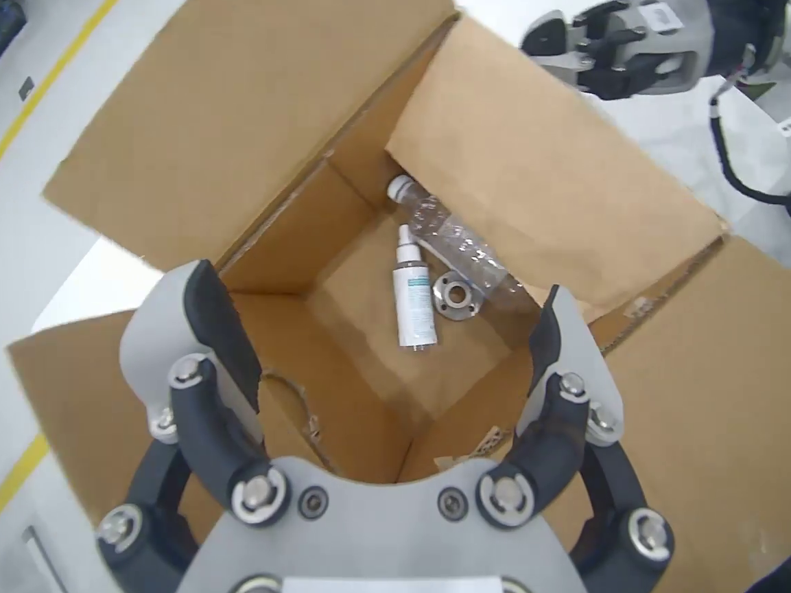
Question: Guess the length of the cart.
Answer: I don't see any cart in this image.

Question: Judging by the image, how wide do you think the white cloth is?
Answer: There isn't a white cloth in this view.

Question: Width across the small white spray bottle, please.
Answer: approx. 4.0 centimetres

